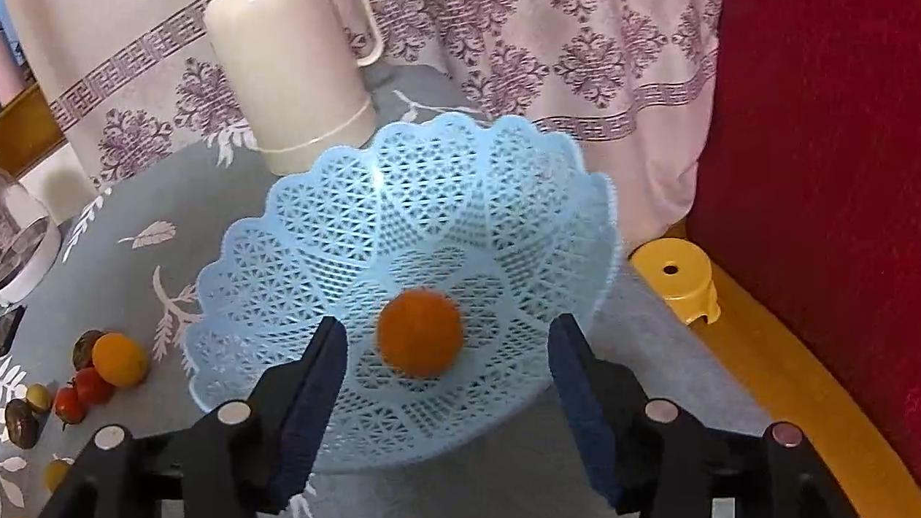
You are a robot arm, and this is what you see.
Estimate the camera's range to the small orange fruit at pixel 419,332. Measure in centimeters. 18.6 cm
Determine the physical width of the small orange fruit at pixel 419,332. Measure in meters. 0.039 m
